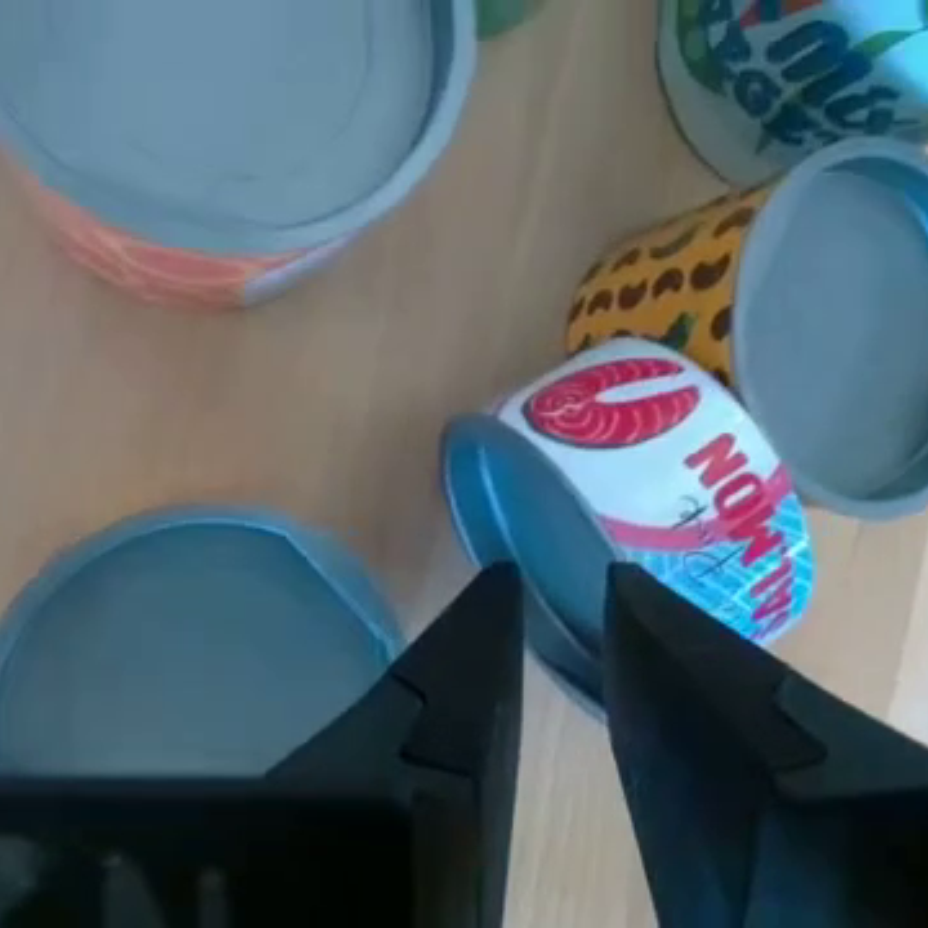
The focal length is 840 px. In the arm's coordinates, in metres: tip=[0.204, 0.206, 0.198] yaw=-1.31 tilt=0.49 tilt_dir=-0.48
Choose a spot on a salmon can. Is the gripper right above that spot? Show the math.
Salmon can: pixel (614, 465)
Where the gripper would land: (429, 548)
Error right in the image ≈ 0.012 m
Error up in the image ≈ 0.018 m
Image right, in the arm's axes = (cos(yaw), sin(yaw)) = (cos(-1.31), sin(-1.31)) = (0.258, -0.966)
Image up, in the arm's axes = (-sin(yaw), cos(yaw)) = (0.966, 0.258)
Move = error right × image right + error up × image up = 0.012 × (0.258, -0.966) + 0.018 × (0.966, 0.258) = (0.020, -0.007) m
Target = tip + move = (0.204, 0.206) + (0.020, -0.007) = (0.224, 0.199) m
Distance to move = √(0.020² + (-0.007)²) = 0.021 m
Lined up (within 0.02 m)? 0.021 ≥ 0.02, so no
